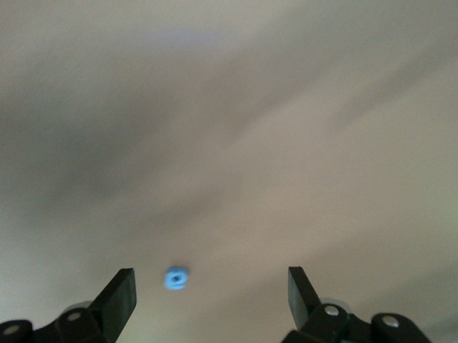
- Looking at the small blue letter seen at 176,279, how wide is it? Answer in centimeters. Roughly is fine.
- 3 centimeters
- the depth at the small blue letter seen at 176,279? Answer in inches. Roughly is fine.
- 13 inches
